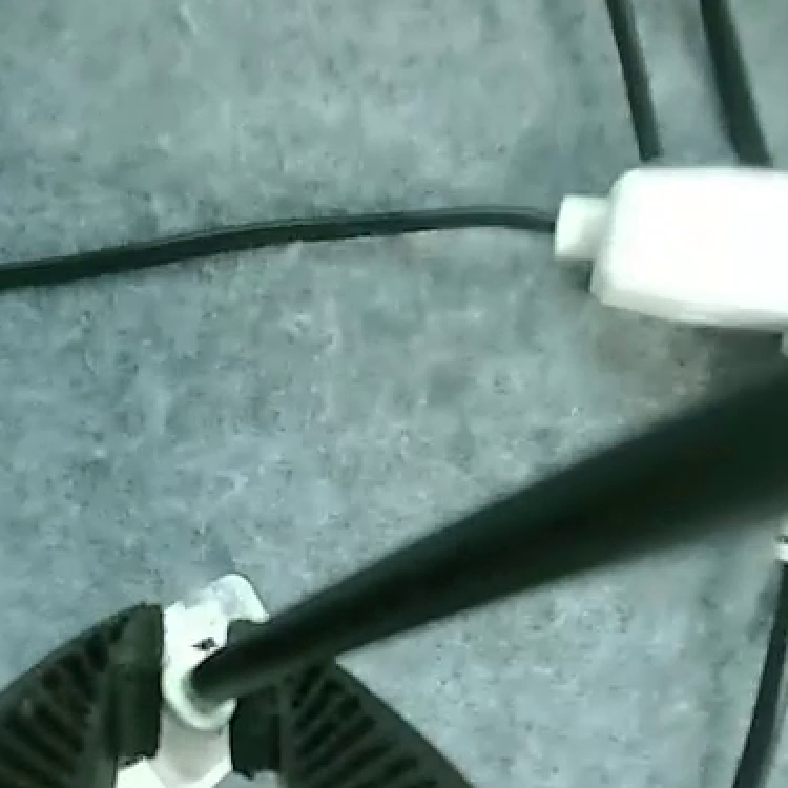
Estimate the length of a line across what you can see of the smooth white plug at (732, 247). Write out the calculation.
True size ≈ 2.5 cm
Endpoints: (727, 327), (738, 169)
Apparent size = √((738 - 727)² + (327 - 169)²) = 158 px
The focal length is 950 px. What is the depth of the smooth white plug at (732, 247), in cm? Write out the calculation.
Distance from the camera = focal length × true size / apparent size = 950 × 2.5 / 158 = 15.0 cm
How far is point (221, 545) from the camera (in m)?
0.183
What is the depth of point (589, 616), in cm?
17.2
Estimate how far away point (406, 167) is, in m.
0.178
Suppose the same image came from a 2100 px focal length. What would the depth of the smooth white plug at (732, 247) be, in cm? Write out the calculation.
Distance from the camera = focal length × true size / apparent size = 2100 × 2.5 / 158 = 33.2 cm
